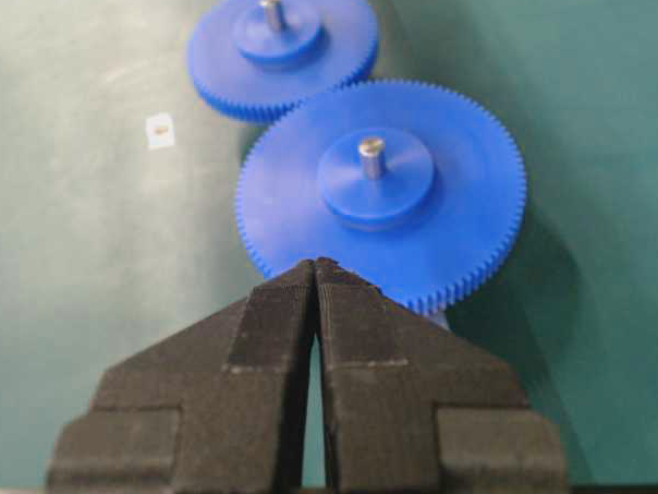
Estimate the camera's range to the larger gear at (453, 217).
Looks like 346 mm.
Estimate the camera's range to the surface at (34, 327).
Looks like 414 mm.
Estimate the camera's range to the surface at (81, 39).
Looks like 562 mm.
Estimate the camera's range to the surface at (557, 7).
Looks like 499 mm.
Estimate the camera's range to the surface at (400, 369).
Looks like 93 mm.
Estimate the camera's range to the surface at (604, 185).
Looks like 408 mm.
